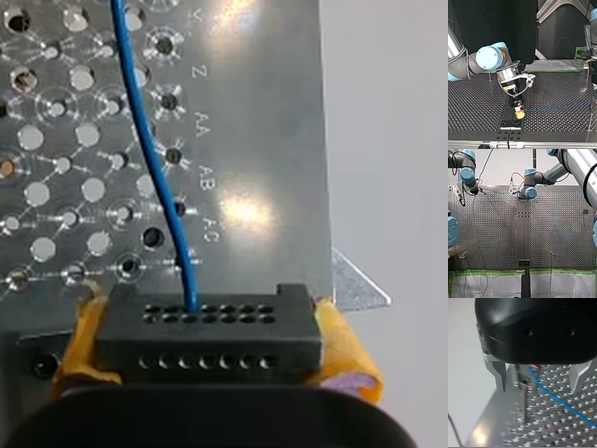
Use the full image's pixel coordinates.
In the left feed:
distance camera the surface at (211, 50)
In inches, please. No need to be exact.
9 in
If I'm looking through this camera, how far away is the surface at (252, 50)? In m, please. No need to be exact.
0.23 m
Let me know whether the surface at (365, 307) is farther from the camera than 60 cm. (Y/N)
N
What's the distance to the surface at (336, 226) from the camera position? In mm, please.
261 mm
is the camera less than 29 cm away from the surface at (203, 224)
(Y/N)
Y
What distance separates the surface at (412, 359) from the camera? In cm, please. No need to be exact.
28 cm
